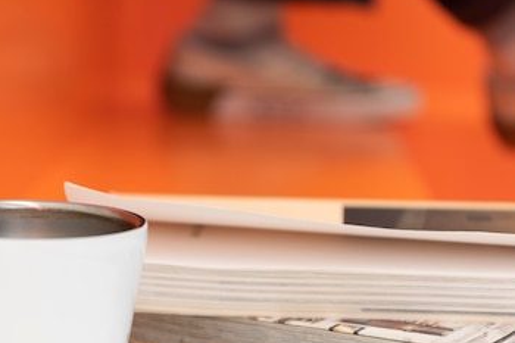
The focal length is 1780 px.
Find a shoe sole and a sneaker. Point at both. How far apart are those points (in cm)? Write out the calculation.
Shoe sole: pixel (283, 102), depth ≈ 197.6 cm
Sneaker: pixel (274, 84), depth ≈ 196.7 cm
Offset in the image plane ≈ 2.1 cm
Depth offset = 197.6 − 196.7 = 0.9 cm
Total distance = √(offset in the image plane² + depth offset²) = √(2.1² + 0.9²) = 2.3 cm
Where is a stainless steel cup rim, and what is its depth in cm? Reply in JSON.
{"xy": [27, 220], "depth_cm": 65.3}
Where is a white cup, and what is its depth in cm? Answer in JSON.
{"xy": [25, 324], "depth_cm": 59.7}
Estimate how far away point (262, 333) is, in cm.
67.4
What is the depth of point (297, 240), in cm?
73.9
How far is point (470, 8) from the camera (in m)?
1.572
